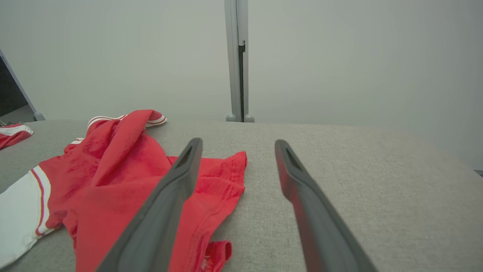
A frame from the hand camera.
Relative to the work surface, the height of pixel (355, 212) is 0.0 cm.
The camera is 18.7 cm above the work surface.
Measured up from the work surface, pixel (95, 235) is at 2.4 cm.
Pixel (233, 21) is 19.4 cm above the work surface.
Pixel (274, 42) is 13.7 cm above the work surface.
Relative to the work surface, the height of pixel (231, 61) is 7.9 cm.
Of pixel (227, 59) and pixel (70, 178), pixel (70, 178) is lower.
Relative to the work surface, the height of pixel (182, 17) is 20.9 cm.
